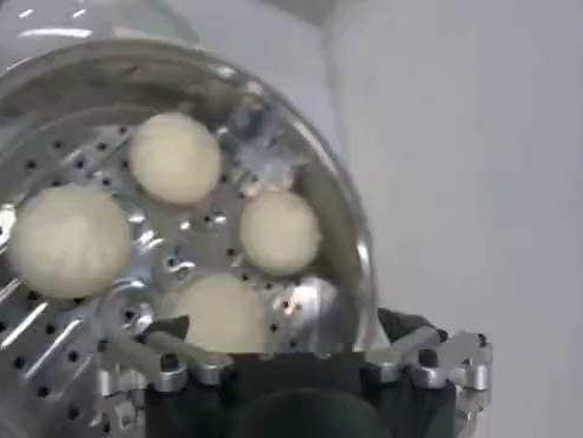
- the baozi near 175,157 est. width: 7.2 cm
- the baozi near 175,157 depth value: 30.2 cm
